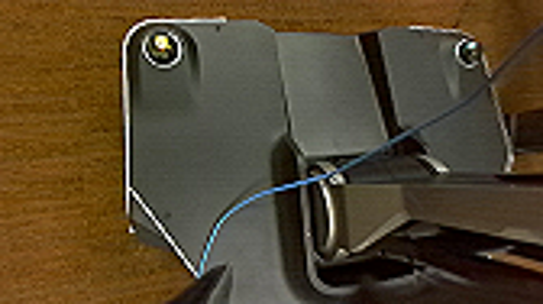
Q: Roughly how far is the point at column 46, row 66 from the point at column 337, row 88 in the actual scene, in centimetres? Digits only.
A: 62.7
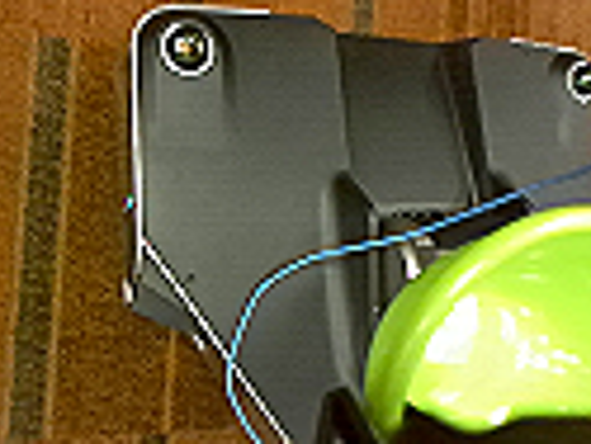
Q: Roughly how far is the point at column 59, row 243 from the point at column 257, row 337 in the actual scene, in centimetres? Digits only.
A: 42.5
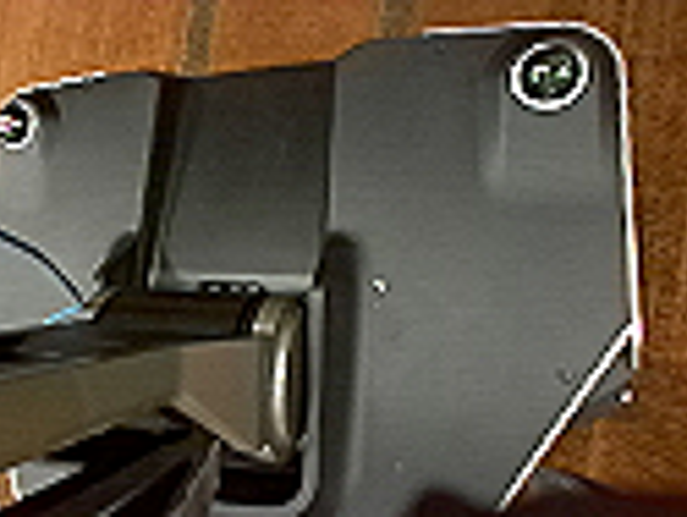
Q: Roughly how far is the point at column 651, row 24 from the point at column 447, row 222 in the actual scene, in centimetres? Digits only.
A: 46.2
